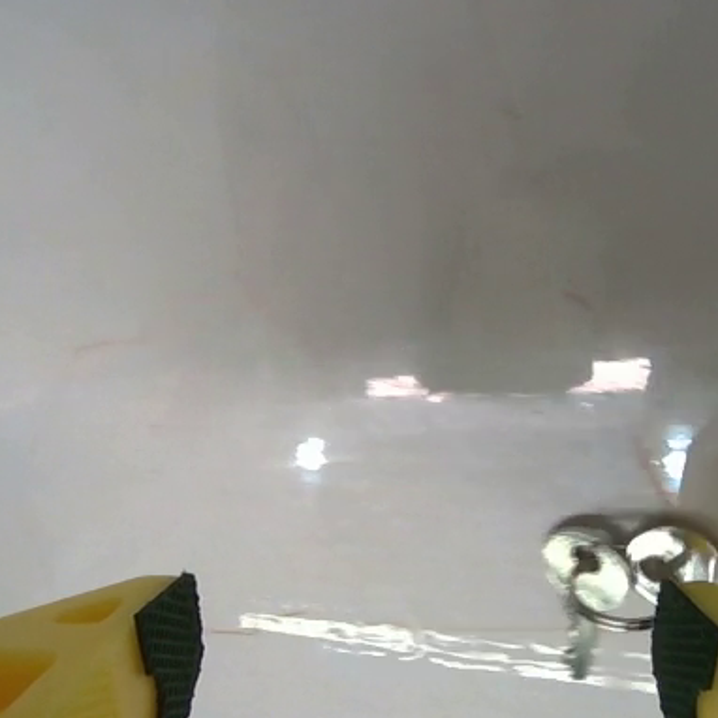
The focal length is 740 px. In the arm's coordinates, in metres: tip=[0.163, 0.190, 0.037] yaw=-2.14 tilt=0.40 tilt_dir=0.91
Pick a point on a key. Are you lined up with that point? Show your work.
Key: pixel (666, 551)
Where the gripper would land: (489, 505)
Gap right in the picture ≈ 0.027 m
Gap up in the picture ≈ -0.001 m
Picture right, in the arm's axes = (cos(yaw), sin(yaw)) = (cos(-2.14), sin(-2.14)) = (-0.539, -0.842)
Picture up, in the arm's axes = (-sin(yaw), cos(yaw)) = (0.842, -0.539)
Move = gap right × picture right + gap up × picture up = 0.027 × (-0.539, -0.842) + (-0.001) × (0.842, -0.539) = (-0.015, -0.022) m
Target = tip + move = (0.163, 0.190) + (-0.015, -0.022) = (0.148, 0.168) m
Length of the move = √((-0.015)² + (-0.022)²) = 0.027 m
Lined up (within 0.02 m)? 0.027 ≥ 0.02, so no
